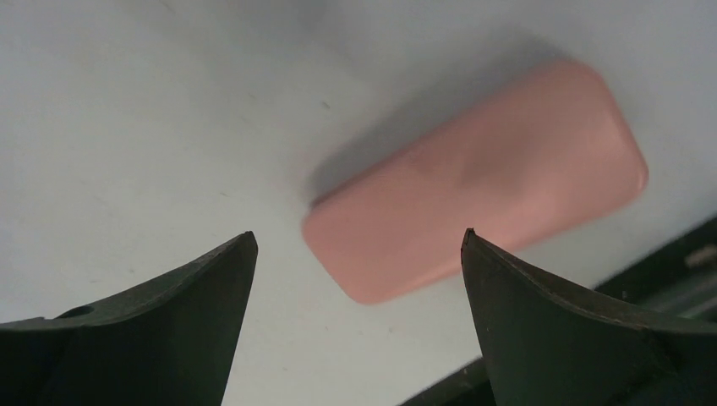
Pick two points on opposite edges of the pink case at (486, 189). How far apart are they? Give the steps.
Physical size ≈ 16.6 cm
Edge pixels: (332, 276), (620, 114)
Size in the image = √((620 - 332)² + (276 - 114)²) = 330 px
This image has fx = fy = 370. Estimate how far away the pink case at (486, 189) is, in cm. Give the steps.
Distance from the camera = focal length × physical size / size in the image = 370 × 16.6 / 330 = 18.6 cm
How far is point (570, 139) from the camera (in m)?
0.164
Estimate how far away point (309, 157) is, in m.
0.222
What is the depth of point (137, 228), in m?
0.296
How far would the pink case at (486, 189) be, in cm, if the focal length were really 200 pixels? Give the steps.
Distance from the camera = focal length × physical size / size in the image = 200 × 16.6 / 330 = 10.1 cm
